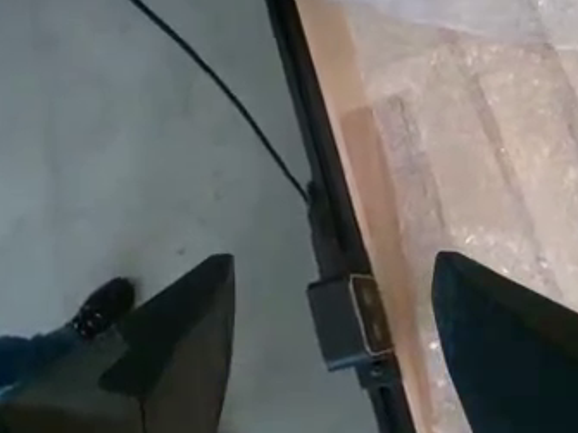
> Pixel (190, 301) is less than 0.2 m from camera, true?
yes
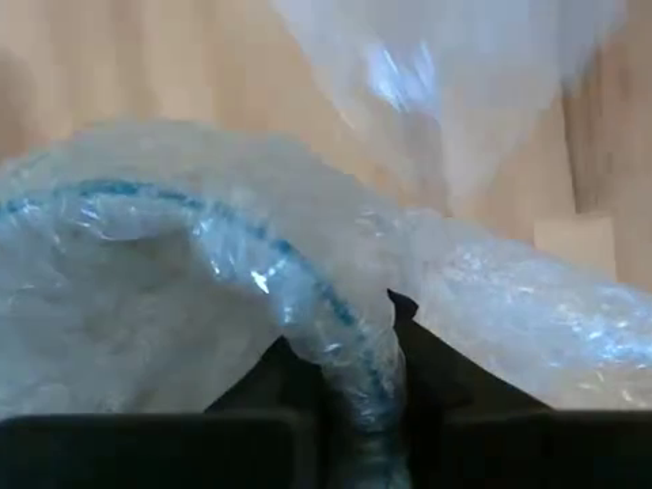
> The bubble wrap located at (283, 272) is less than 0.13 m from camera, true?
yes
